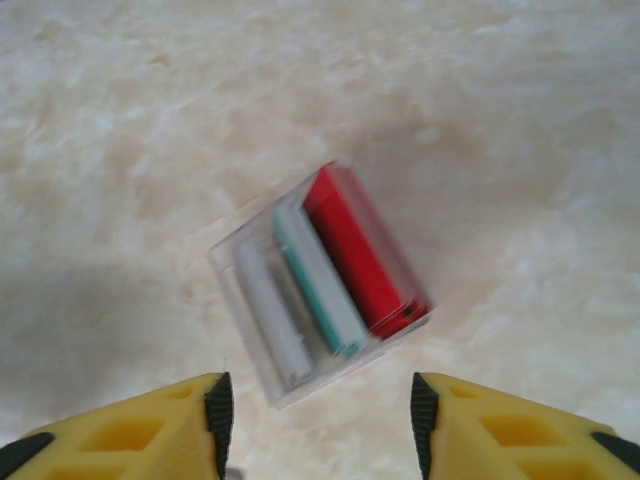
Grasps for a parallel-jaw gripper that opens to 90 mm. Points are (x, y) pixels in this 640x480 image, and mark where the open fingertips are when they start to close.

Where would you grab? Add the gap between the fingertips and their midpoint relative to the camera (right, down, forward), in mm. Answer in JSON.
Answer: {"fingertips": [[286, 295], [405, 233]], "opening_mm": 77, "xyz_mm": [14, 12, 227]}

